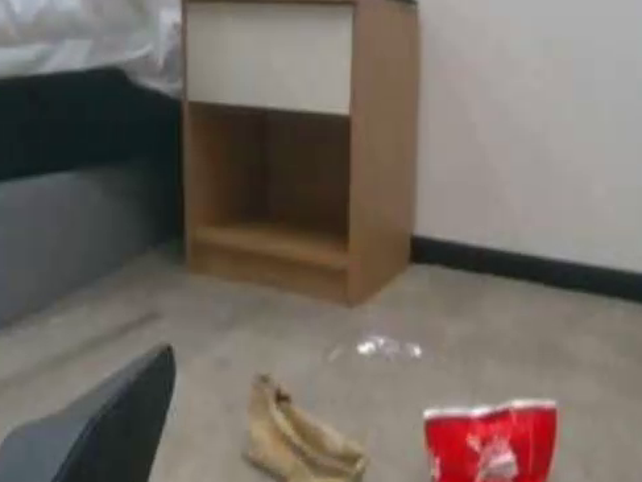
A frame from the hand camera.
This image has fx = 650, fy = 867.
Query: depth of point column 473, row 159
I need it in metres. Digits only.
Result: 1.42
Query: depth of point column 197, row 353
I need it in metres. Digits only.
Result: 1.05
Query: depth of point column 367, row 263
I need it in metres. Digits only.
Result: 1.28
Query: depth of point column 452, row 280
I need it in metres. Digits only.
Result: 1.39
